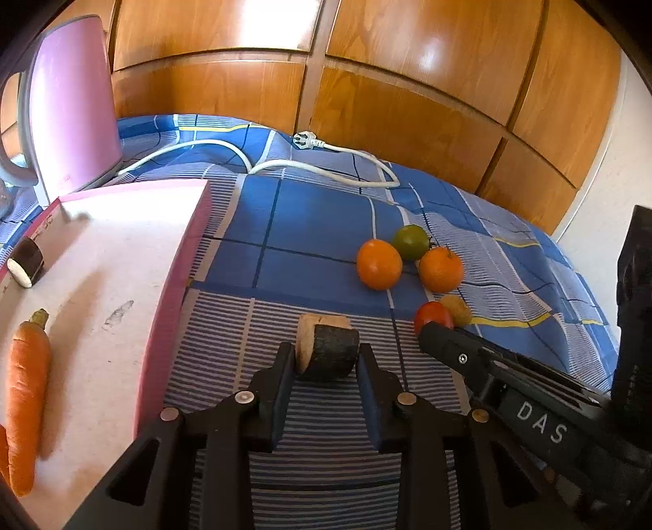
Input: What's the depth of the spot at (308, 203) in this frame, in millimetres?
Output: 226 mm
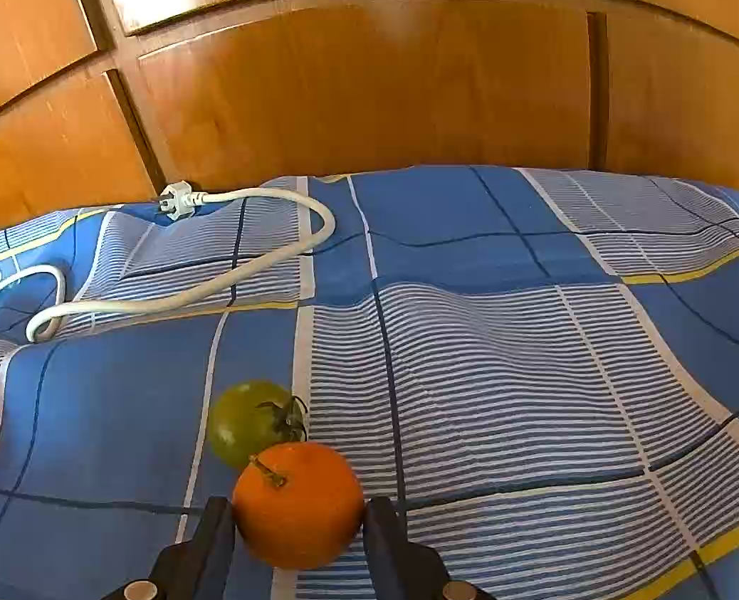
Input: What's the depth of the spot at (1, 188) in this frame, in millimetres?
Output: 310 mm
